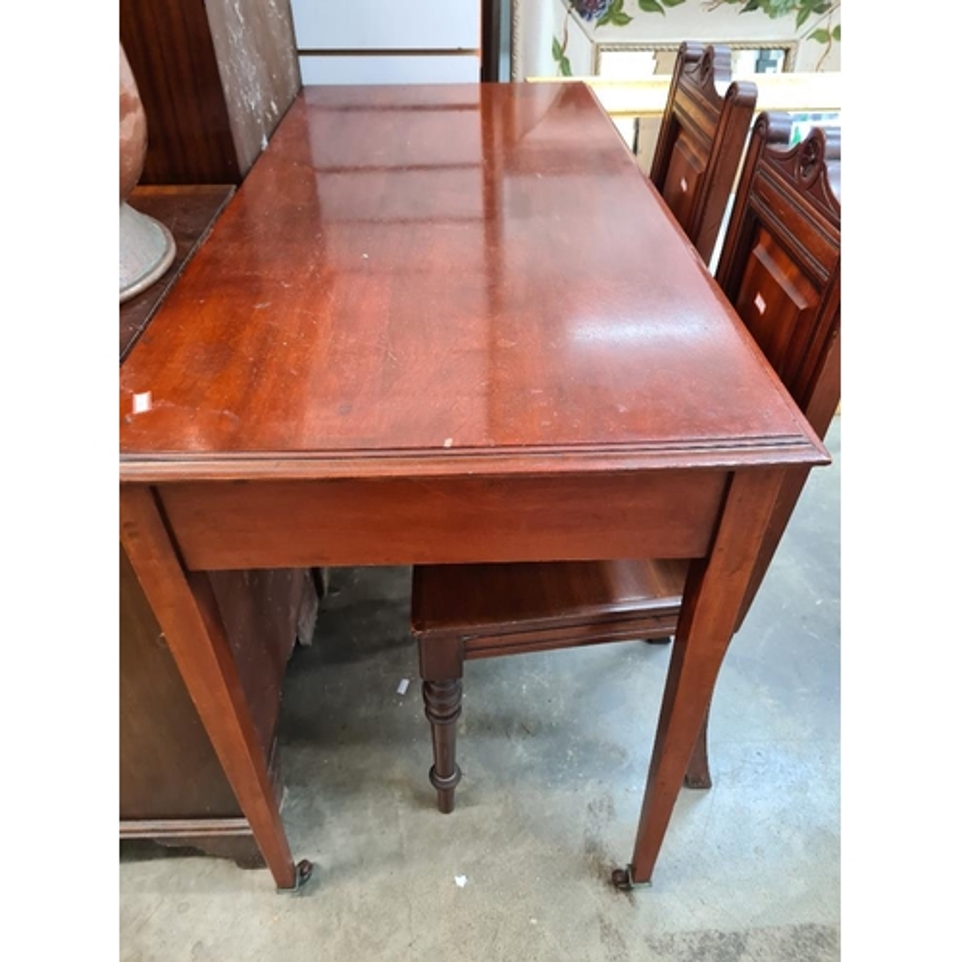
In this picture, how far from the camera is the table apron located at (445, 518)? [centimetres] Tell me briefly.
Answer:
The table apron located at (445, 518) sits 97.7 cm from the camera.
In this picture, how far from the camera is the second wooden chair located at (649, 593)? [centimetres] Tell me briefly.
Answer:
The second wooden chair located at (649, 593) sits 129.3 cm from the camera.
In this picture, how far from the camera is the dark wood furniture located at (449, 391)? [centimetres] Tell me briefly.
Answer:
The dark wood furniture located at (449, 391) sits 98.8 cm from the camera.
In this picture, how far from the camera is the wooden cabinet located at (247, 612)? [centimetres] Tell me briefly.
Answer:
The wooden cabinet located at (247, 612) sits 135.1 cm from the camera.
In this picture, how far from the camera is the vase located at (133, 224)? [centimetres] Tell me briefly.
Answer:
The vase located at (133, 224) sits 115.7 cm from the camera.
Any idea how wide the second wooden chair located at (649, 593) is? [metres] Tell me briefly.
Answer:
For the second wooden chair located at (649, 593), the width is 0.443 m.
